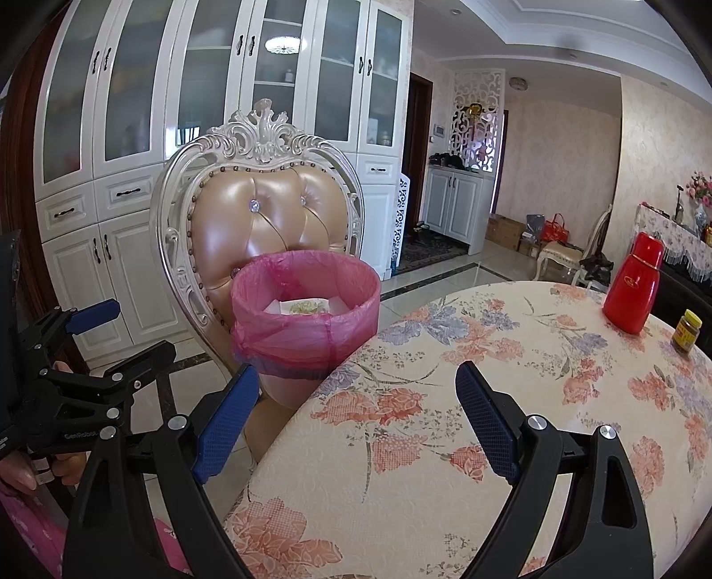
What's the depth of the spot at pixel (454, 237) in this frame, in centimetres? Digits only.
323.5
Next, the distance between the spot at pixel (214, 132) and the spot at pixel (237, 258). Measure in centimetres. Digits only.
25.7
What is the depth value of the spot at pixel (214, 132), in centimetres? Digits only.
40.4
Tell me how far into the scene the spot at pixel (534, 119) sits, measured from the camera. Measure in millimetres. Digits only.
2801
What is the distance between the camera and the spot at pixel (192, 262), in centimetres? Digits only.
40.7
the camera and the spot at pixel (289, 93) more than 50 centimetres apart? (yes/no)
yes
